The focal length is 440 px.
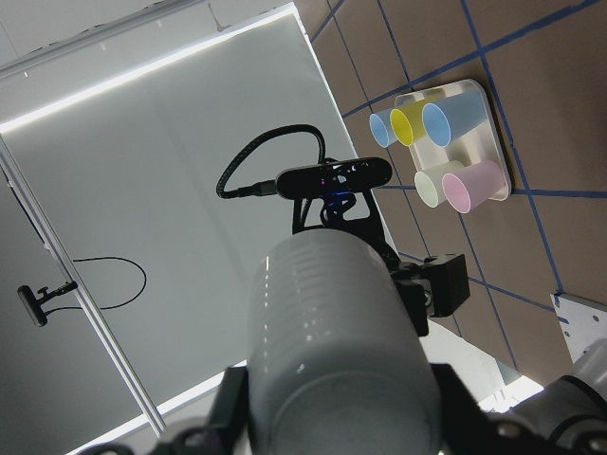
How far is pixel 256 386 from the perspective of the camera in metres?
0.132

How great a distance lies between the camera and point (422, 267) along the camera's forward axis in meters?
0.253

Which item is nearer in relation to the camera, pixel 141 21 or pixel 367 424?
pixel 367 424

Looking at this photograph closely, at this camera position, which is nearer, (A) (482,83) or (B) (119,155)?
(A) (482,83)

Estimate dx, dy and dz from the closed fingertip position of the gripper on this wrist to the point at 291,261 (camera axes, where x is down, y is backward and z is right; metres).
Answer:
(-0.044, -0.013, -0.017)

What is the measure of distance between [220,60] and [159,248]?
0.813 m

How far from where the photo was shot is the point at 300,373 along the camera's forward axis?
4.87 inches

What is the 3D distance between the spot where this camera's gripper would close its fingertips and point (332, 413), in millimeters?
35

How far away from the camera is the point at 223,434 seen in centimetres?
11.3

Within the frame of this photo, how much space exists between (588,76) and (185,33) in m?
1.564

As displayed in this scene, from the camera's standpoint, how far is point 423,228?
3.882 ft

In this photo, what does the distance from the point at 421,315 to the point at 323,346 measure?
0.330ft

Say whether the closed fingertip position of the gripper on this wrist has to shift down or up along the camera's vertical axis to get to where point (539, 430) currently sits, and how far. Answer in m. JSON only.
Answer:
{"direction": "down", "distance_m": 0.214}

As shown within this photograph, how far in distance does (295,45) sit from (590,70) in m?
1.472

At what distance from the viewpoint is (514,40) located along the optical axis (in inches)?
23.92

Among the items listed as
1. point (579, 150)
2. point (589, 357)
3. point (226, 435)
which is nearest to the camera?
point (226, 435)

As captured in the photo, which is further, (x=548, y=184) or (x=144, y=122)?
(x=144, y=122)

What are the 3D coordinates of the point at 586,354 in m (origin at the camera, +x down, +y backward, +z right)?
(0.198, -0.685, 0.439)

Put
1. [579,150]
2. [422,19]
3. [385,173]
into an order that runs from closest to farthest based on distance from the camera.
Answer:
[385,173], [579,150], [422,19]

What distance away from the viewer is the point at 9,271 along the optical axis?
68.44 inches

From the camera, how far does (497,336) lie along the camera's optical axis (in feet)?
3.502

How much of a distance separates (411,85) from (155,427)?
123.1cm

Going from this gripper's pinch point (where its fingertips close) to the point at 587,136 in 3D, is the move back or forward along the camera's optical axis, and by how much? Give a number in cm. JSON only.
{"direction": "forward", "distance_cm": 40.9}

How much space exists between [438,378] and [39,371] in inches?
84.77

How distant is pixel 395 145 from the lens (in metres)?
1.103

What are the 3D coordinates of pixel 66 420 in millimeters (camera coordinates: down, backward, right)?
(847, -1926, -1047)

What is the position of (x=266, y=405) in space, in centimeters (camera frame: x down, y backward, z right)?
(5.1, -12.6, -1.1)
